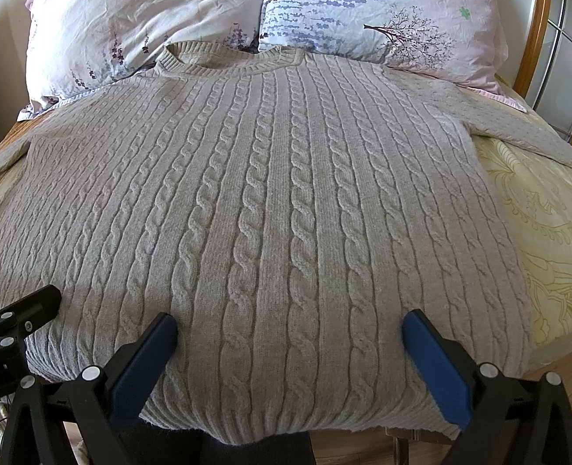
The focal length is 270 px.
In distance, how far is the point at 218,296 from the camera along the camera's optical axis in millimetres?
117

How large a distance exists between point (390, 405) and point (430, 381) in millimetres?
27

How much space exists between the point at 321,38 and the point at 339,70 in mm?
74

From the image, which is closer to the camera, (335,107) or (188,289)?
(188,289)

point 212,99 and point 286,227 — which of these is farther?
point 212,99

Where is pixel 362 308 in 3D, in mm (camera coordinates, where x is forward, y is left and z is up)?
(115, -35, -34)

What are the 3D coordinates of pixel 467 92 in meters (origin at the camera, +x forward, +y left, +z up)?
(0.310, -0.281, 0.220)

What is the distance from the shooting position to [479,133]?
224mm

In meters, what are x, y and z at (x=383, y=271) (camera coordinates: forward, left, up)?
(0.127, -0.048, -0.019)

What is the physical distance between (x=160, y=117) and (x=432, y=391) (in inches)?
11.57

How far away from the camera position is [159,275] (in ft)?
0.404

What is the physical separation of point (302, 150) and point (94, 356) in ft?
0.598

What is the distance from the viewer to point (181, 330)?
0.108 m

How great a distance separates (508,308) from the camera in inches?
4.30

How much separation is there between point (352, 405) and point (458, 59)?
45.7 centimetres

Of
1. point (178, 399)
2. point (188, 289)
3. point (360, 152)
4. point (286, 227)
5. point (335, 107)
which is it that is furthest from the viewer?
point (335, 107)

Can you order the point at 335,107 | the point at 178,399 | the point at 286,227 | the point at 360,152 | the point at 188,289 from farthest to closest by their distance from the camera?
the point at 335,107 > the point at 360,152 > the point at 286,227 > the point at 188,289 > the point at 178,399

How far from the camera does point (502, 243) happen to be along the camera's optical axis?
13.5 centimetres

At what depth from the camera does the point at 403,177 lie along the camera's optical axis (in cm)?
17.0

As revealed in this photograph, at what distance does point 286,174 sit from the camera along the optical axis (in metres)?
0.170

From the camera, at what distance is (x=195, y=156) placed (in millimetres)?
185

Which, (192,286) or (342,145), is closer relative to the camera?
(192,286)

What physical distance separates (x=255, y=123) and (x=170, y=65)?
245 millimetres
